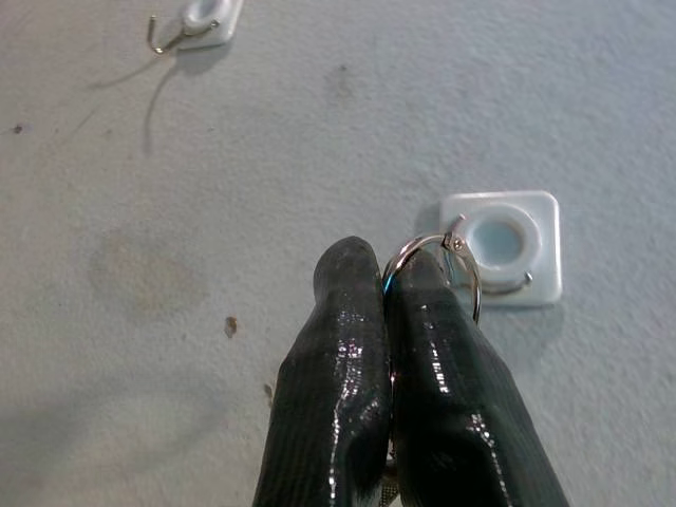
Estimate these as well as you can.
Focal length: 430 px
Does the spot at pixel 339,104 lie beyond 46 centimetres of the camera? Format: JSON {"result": false}
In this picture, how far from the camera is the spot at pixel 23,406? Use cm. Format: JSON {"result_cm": 23.2}
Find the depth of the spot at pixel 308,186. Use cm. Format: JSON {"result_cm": 20.4}
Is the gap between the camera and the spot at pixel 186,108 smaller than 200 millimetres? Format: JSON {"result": false}
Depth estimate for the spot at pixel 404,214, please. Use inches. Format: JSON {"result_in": 7.1}
